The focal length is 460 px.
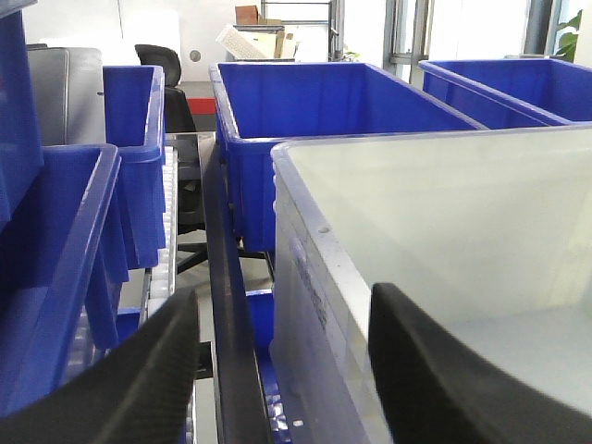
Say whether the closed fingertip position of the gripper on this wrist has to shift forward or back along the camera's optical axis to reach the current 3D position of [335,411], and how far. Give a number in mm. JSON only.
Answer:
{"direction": "forward", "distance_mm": 139}

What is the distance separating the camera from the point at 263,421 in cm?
37.7

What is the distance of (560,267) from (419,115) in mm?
328

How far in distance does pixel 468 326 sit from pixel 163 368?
0.463 m

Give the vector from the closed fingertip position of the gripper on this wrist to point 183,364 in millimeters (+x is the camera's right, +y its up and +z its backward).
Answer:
(-23, -6, 17)

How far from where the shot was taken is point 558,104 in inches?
40.71

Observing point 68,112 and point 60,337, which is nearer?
point 60,337

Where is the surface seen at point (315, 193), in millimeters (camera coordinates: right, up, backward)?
(26, 8, -394)

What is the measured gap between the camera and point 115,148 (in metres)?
0.475

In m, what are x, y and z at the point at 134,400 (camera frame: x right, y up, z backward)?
(-0.024, -0.031, -0.072)

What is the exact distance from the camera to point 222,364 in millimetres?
435

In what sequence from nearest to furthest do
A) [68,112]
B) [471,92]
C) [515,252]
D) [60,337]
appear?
[60,337] < [515,252] < [68,112] < [471,92]

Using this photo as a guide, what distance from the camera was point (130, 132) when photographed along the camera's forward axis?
89.8cm

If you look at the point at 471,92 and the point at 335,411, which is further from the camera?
the point at 471,92

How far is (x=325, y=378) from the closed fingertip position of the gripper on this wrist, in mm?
173

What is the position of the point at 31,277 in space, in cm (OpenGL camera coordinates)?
(-27.5, -8.1, -50.3)

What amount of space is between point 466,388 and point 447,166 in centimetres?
36.2

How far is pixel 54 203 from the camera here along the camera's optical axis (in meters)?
0.477

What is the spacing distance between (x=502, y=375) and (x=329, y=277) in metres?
0.156

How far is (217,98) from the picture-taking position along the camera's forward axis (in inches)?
28.36

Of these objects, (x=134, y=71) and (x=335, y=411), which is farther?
(x=134, y=71)

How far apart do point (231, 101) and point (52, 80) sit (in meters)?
0.333

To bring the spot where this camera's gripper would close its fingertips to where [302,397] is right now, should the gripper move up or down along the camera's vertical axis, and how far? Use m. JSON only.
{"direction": "down", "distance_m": 0.118}

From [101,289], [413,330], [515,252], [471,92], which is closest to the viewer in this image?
[413,330]

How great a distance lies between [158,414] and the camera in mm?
87

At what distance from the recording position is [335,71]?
95.2 centimetres

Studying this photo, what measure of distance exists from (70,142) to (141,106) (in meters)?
0.269
